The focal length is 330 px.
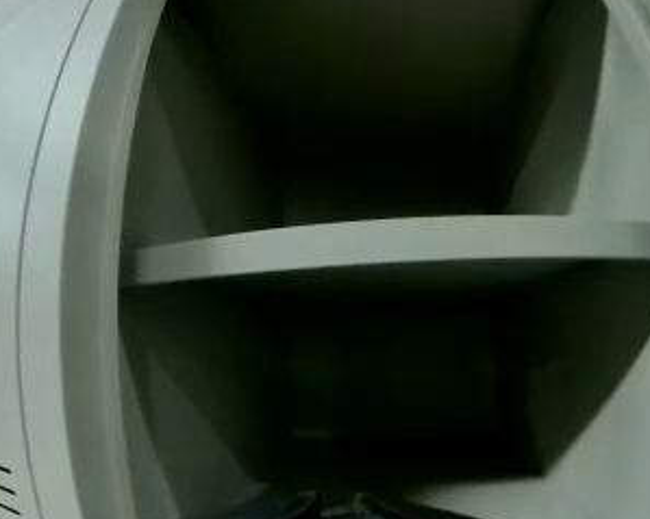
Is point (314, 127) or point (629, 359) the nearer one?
point (629, 359)

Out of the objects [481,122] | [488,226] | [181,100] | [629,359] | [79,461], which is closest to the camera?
[79,461]

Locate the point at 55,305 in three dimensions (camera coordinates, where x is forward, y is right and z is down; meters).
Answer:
(0.109, -0.106, 0.013)

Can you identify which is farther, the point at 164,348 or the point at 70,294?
the point at 164,348

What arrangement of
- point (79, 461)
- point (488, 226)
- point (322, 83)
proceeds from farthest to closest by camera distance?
point (322, 83)
point (488, 226)
point (79, 461)

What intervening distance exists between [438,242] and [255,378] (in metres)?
0.288

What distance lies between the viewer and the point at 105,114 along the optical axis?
0.138 metres

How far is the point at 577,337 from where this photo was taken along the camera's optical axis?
0.241 meters

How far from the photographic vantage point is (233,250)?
0.520 feet

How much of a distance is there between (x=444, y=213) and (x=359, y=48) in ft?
0.947

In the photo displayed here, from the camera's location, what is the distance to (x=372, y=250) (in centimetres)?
14.9

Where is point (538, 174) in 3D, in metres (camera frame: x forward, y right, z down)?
(0.312, 0.218, -0.097)

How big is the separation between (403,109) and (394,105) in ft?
0.050

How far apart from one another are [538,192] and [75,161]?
38.0 cm

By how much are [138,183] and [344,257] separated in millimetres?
137

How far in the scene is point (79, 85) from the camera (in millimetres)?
136

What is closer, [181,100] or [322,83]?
[181,100]

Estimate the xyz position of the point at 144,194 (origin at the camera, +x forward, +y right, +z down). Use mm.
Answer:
(196, -111, -44)

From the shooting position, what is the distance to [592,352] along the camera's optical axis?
215 millimetres

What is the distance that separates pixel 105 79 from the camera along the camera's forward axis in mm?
140

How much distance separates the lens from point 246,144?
388mm

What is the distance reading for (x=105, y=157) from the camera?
5.38 inches

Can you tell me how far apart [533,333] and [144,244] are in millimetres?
389
